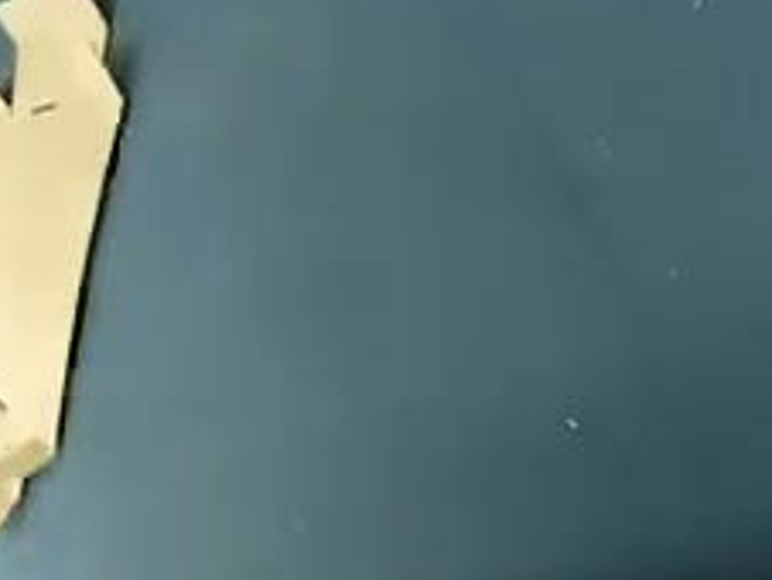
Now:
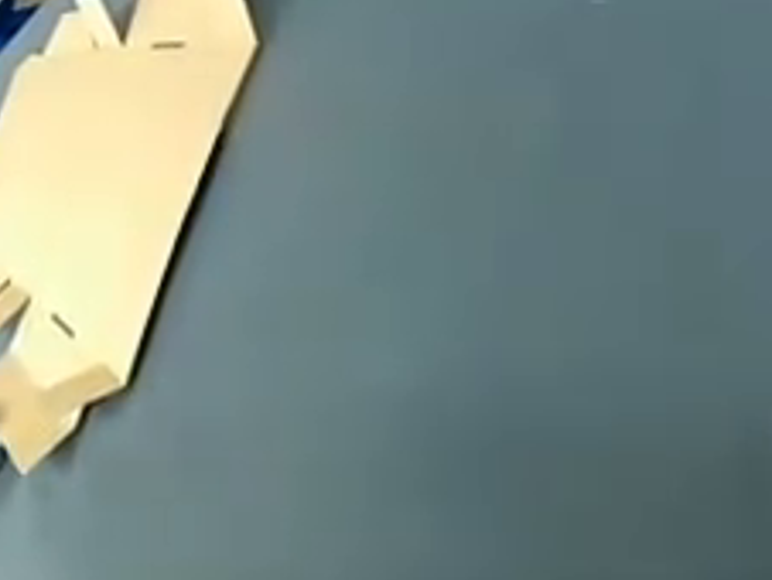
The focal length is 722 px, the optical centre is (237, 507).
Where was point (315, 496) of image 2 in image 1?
[202, 419]
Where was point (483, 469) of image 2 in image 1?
[331, 327]
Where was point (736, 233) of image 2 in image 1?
[495, 20]
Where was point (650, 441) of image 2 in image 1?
[470, 234]
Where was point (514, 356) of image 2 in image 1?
[333, 214]
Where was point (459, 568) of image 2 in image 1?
[334, 432]
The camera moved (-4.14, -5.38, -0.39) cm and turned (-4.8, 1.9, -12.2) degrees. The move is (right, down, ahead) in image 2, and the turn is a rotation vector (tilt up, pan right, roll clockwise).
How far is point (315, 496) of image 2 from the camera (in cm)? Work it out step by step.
In image 1: (202, 419)
Lens distortion: small
With the camera's turn undone = (202, 419) rotated by (4.8, -1.9, 12.2) degrees = (204, 349)
Disparity in y = 349 − 496 = -147 px
Pixels from centre = 349 − 507 = -158 px
Depth = (focal length × move down − pixels from centre × move ahead) / disparity = (722 × (-5.38) − (-158) × (-0.39)) / (-147) = (-3884.36 − 61.62) / (-147) = -3945.98 / (-147) = 26.8 cm
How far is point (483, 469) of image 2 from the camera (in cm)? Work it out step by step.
In image 1: (331, 327)
Lens distortion: too large to triangulate
Depth by eye ≈ 21.3 cm
